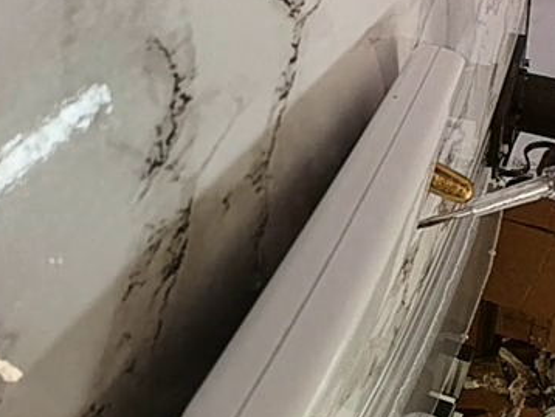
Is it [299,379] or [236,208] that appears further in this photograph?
[236,208]

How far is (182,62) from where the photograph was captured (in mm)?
72

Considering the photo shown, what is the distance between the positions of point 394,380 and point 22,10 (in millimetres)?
307

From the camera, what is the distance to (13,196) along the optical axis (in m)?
0.05

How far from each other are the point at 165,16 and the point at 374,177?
2.06 inches

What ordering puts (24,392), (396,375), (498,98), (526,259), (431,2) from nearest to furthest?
1. (24,392)
2. (431,2)
3. (396,375)
4. (498,98)
5. (526,259)

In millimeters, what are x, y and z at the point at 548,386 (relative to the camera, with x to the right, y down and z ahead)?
(1699, 1126, 2872)

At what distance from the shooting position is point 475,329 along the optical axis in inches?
113.29

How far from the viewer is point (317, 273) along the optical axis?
8.4 centimetres

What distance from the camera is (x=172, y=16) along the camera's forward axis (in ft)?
0.22

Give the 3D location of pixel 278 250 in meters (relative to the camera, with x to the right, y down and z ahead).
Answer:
(0.000, 0.009, 0.116)

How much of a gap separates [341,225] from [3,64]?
6.2cm

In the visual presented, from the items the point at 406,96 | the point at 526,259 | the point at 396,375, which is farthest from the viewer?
the point at 526,259

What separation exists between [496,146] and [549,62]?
1.051 ft

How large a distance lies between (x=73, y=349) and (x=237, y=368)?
0.076 ft

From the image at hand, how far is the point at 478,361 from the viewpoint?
2.98 metres

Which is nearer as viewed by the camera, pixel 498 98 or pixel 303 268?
pixel 303 268

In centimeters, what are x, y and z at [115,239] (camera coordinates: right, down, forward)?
(-2.2, 0.4, 6.9)

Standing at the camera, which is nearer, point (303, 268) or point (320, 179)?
point (303, 268)

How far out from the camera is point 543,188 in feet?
0.59

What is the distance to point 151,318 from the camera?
0.08 metres

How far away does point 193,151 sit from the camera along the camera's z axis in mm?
79

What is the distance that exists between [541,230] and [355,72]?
2.42m
